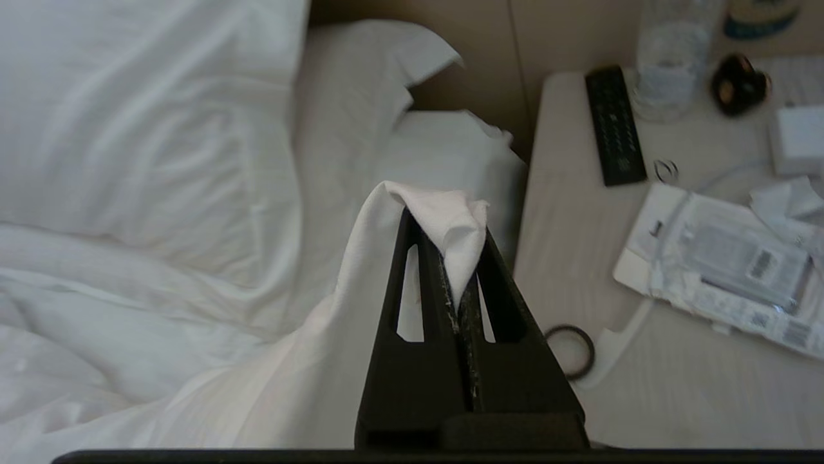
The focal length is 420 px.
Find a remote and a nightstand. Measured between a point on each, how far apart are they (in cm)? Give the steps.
Remote: pixel (615, 125), depth: about 54.1 cm
Nightstand: pixel (579, 258), depth: about 49.0 cm
Gap across the image: about 18.5 cm
Depth gap = 54.1 - 49.0 = 5.1 cm
Distance = sqrt(gap across the image^2 + depth gap^2) = sqrt(18.5^2 + 5.1^2) = 19.2 cm
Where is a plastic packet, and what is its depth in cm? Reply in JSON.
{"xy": [727, 258], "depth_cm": 42.3}
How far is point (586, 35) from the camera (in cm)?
55.9
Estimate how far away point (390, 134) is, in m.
0.556
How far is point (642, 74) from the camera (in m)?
0.500
